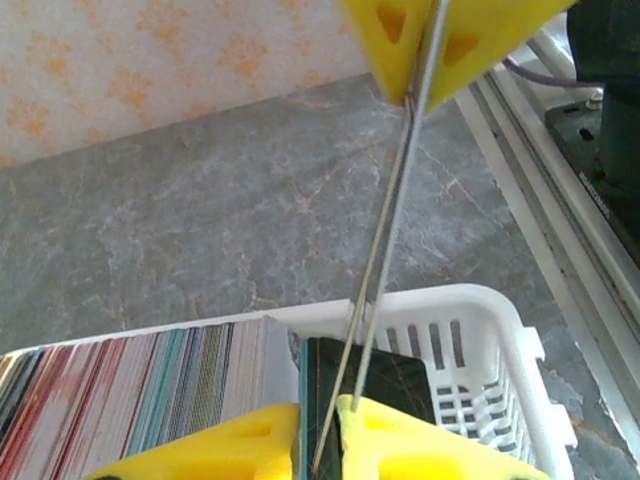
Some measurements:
If I drew a straight line from the spot at [558, 410] to the spot at [615, 57], how long would it be?
Options: 22.4 centimeters | 11.0 centimeters | 15.7 centimeters | 32.0 centimeters
15.7 centimeters
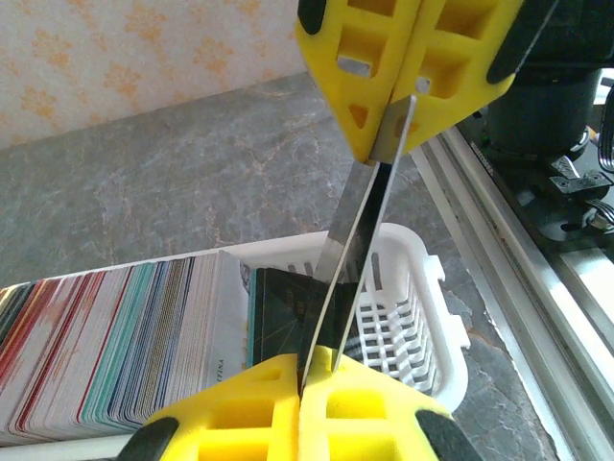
If I drew a straight line from the spot at [113, 433] to the spot at [496, 55], how long would it be?
Options: 10.3 centimeters | 18.4 centimeters
18.4 centimeters
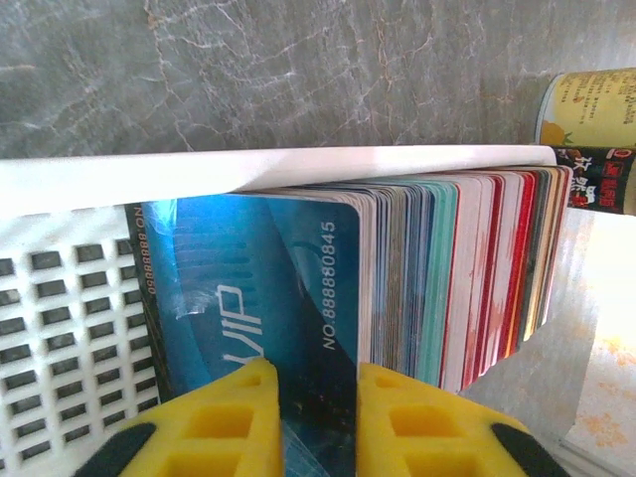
If I drew a straight line from the spot at [24, 21] to the spot at [237, 422], how long would it be?
Options: 9.6 centimeters | 5.4 centimeters | 3.0 centimeters
9.6 centimeters
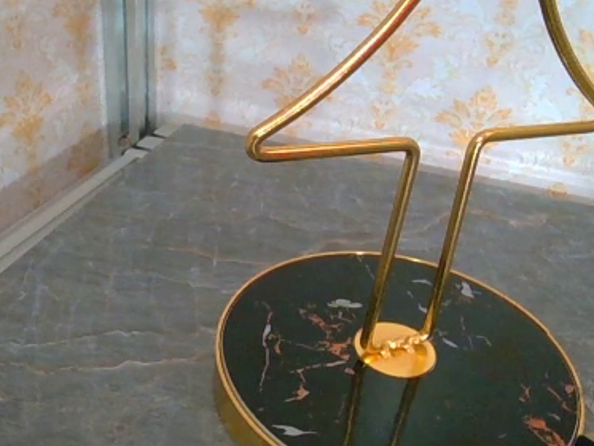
If I drew a straight line from the spot at [96, 246] to the spot at [83, 311], how long would it be?
Options: 6.1 centimeters | 9.0 centimeters
6.1 centimeters
